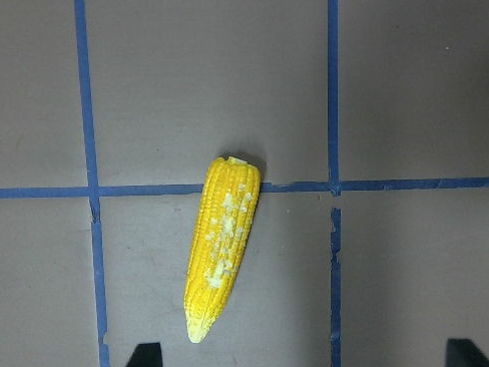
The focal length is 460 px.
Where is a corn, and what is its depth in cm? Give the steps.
Pixel: (231, 186)
Opposite edges: (196, 342), (238, 160)
Size in the image = √((238 − 196)² + (342 − 160)²) = 187 px
True size ≈ 18.3 cm
Depth = focal length × true size ÷ size in the image = 460 × 18.3 ÷ 187 = 45.0 cm
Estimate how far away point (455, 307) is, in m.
0.479
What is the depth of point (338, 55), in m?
0.447
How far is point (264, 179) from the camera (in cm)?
46.2
